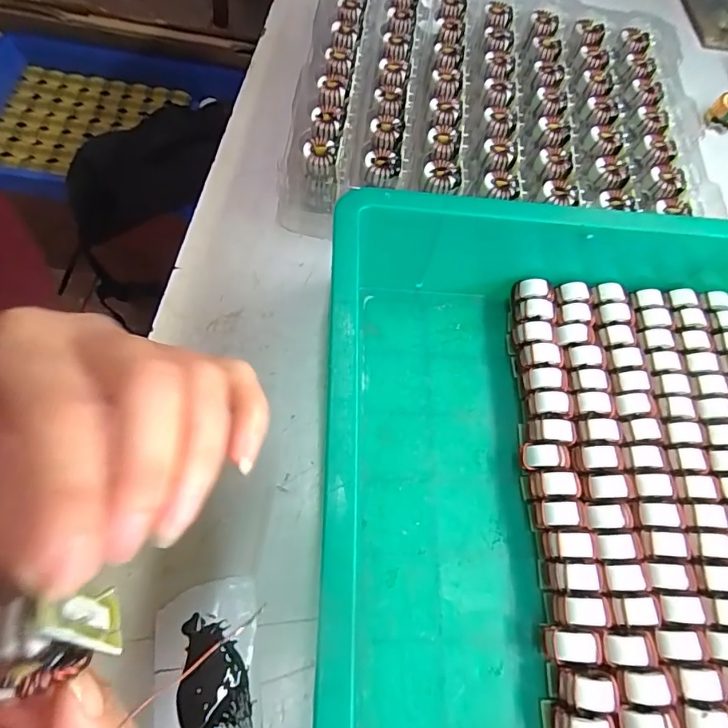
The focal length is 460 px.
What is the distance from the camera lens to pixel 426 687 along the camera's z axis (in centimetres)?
23.2

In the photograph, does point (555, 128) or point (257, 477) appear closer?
point (257, 477)

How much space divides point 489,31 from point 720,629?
16.89 inches

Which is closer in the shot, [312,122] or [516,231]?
[516,231]

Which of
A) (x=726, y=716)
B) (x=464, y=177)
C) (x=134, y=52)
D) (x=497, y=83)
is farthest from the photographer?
(x=134, y=52)

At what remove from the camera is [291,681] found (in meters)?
0.231

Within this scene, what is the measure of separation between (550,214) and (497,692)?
247 millimetres

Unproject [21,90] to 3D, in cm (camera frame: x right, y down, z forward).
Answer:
(-50.9, -40.8, 67.5)

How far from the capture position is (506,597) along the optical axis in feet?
0.815

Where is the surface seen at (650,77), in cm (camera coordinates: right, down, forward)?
(23.6, -23.6, 36.1)

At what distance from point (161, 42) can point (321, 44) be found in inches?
18.60

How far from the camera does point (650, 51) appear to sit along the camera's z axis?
374 mm

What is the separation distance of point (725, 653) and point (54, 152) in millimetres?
862

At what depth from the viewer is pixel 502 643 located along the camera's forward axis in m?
0.241

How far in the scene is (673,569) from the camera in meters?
0.237

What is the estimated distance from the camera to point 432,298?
1.018 feet

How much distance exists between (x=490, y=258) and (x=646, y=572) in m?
0.186

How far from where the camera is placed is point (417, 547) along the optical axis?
254 mm

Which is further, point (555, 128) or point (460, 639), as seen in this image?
point (555, 128)

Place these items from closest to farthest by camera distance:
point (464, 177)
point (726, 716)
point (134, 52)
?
point (726, 716)
point (464, 177)
point (134, 52)

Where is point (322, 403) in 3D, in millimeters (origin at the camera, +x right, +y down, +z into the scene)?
(-25, 23, 278)

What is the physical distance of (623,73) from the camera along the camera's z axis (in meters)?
0.360

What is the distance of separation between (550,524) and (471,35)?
36.6 centimetres
